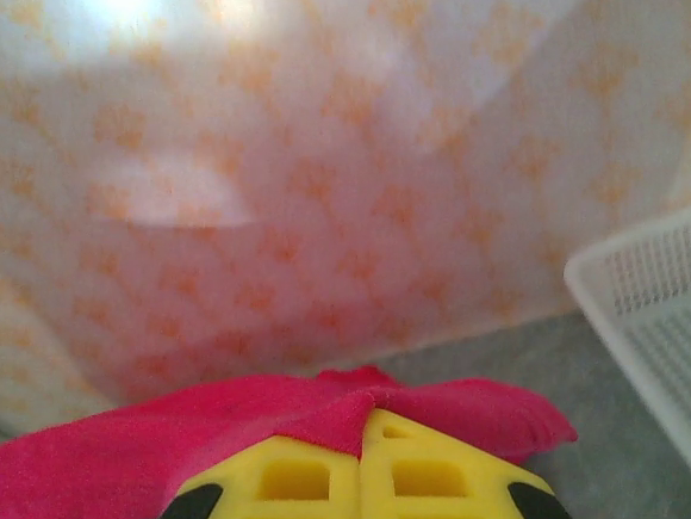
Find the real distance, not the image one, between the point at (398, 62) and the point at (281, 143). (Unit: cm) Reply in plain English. A string stretched from the point at (398, 62) to the point at (281, 143) would measure 13.4 centimetres.
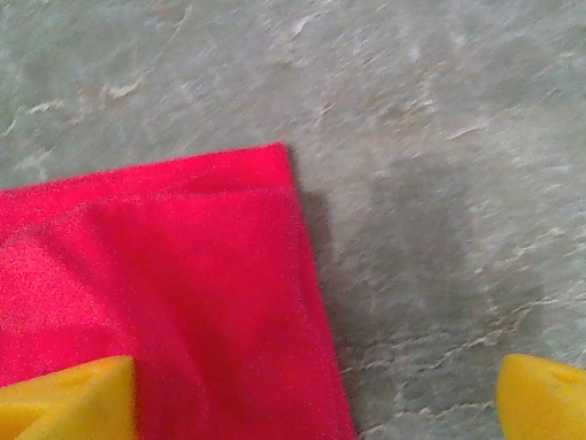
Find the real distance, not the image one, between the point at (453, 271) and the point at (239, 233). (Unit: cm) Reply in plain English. A string stretched from the point at (453, 271) to the point at (239, 233) would measure 6.0 centimetres.
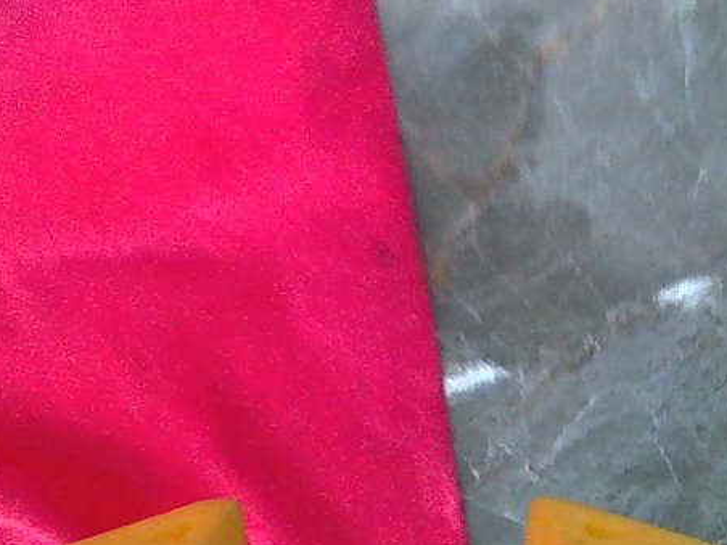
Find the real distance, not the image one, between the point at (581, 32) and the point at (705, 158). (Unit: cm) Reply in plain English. A string stretched from the point at (581, 32) to the point at (705, 158) would measure 3.3 centimetres.
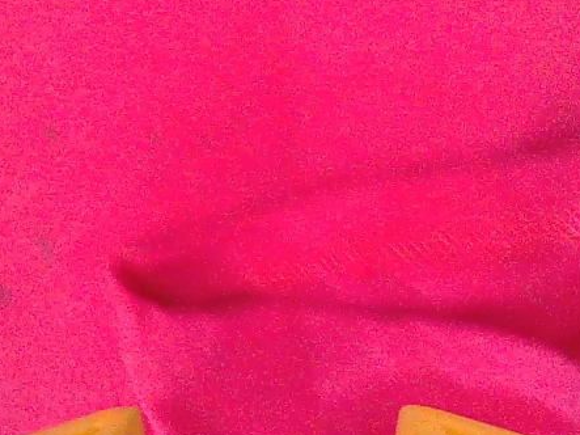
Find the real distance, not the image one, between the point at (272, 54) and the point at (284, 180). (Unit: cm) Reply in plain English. A string stretched from the point at (272, 54) to the point at (284, 180) would measure 3.1 centimetres.
